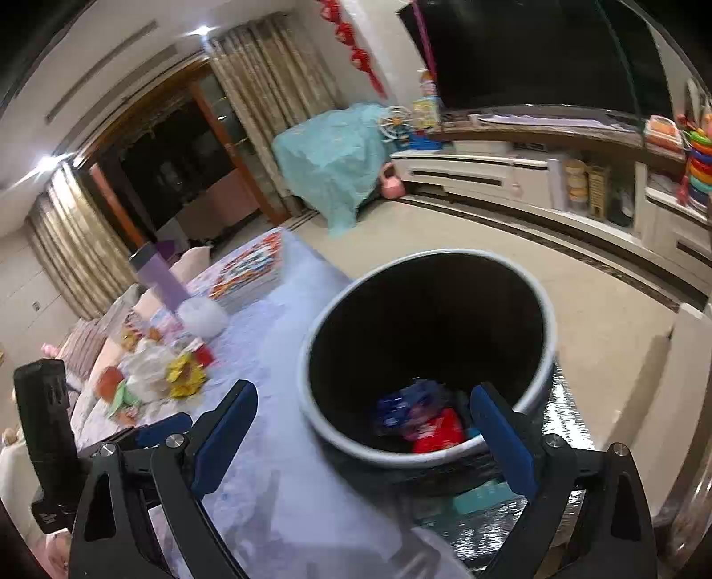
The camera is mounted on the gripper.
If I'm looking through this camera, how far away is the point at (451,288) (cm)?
26.9 cm
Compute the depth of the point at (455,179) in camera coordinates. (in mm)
1264 mm
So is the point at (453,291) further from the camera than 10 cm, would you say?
Yes
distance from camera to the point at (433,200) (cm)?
157.1 cm
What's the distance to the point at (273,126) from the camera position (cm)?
207.8 cm
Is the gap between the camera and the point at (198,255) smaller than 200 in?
Yes
